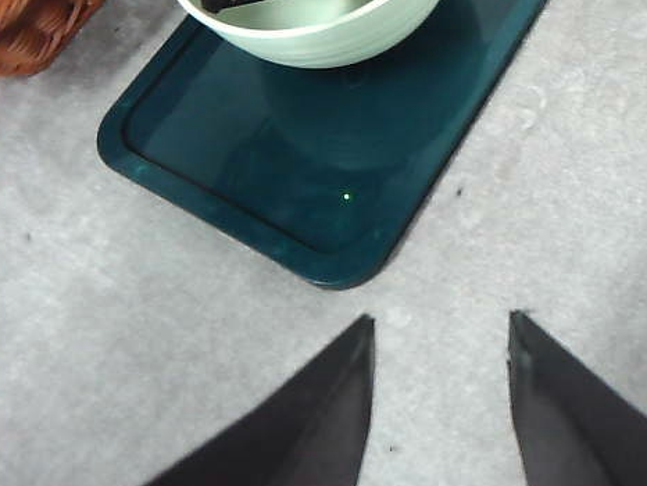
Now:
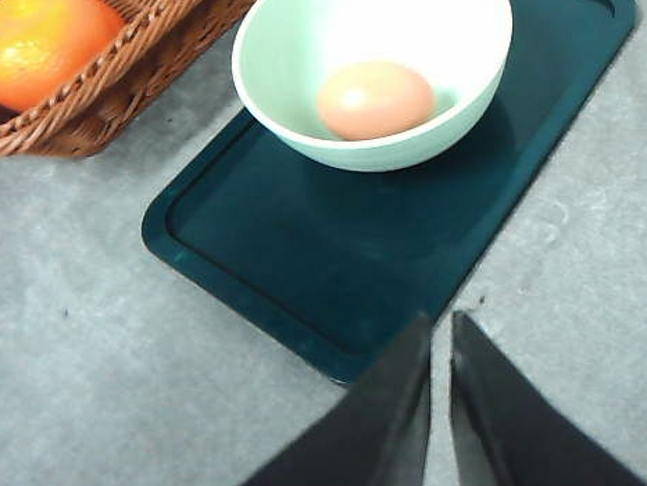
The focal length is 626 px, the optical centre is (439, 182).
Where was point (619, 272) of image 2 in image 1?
[600, 153]
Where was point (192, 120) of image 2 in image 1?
[139, 27]
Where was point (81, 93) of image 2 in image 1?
[9, 0]
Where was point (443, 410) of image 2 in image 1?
[425, 303]
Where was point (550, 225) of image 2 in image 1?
[527, 111]
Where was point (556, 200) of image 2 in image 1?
[532, 84]
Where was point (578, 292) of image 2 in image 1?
[558, 176]
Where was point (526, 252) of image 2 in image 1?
[503, 140]
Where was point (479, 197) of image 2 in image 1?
[451, 87]
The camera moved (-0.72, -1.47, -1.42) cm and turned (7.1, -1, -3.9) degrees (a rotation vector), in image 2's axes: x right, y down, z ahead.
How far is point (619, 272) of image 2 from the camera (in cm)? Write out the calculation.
Match in image 1: (600, 153)
Lens distortion: small
Corrected for the turn = (600, 153) rotated by (-7.1, 1, 3.9) degrees = (611, 242)
Parallax in y = 242 − 272 = -30 px
Pixels from centre = 242 − 182 = 60 px
Depth = (focal length × move down − pixels from centre × move ahead) / parallax = (626 × (-1.47) − 60 × (-1.42)) / (-30) = (-920.22 − (-85.2)) / (-30) = -835.02 / (-30) = 27.8 cm
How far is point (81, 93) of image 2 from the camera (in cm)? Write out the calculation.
Match in image 1: (9, 0)
Lens distortion: small
Corrected for the turn = (9, 0) rotated by (-7.1, 1, 3.9) degrees = (48, 56)
Parallax in y = 56 − 93 = -37 px
Pixels from centre = 56 − 182 = -126 px
Depth = (focal length × move down − pixels from centre × move ahead) / parallax = (626 × (-1.47) − (-126) × (-1.42)) / (-37) = (-920.22 − 178.92) / (-37) = -1099.14 / (-37) = 29.7 cm
